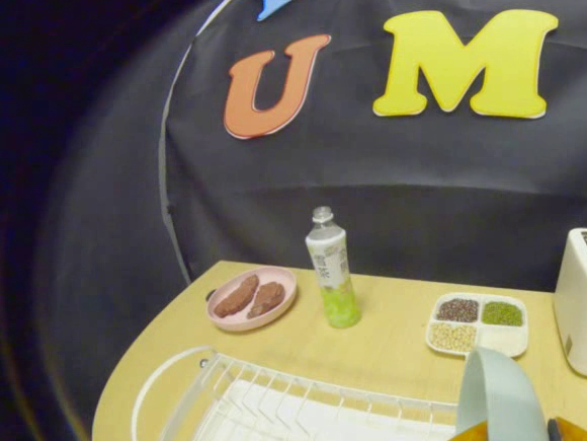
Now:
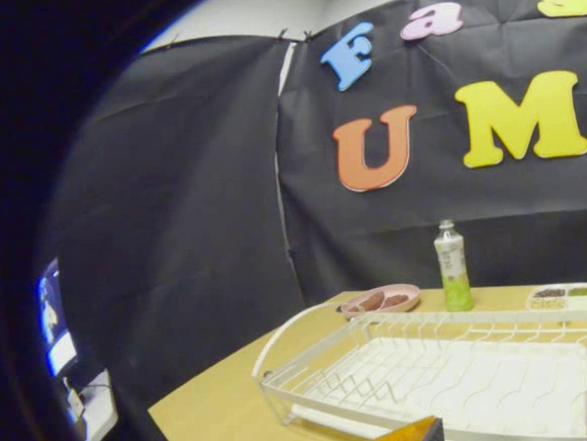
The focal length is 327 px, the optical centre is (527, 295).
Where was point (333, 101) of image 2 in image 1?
[245, 33]
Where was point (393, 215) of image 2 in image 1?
[277, 171]
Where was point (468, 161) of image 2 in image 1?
[378, 108]
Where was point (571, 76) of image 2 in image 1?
[549, 20]
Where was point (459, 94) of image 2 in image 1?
[391, 23]
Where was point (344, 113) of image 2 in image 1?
[251, 45]
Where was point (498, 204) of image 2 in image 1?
[409, 169]
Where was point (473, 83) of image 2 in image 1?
[413, 11]
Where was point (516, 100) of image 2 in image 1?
[464, 38]
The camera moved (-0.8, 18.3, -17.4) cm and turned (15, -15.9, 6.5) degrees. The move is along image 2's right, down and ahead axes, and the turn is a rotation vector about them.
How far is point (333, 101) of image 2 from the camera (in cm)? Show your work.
In image 1: (245, 33)
Lens distortion: too large to triangulate
Depth ≈ 76.9 cm
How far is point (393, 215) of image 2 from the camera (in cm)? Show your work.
In image 1: (277, 171)
Lens distortion: too large to triangulate
Depth ≈ 89.4 cm
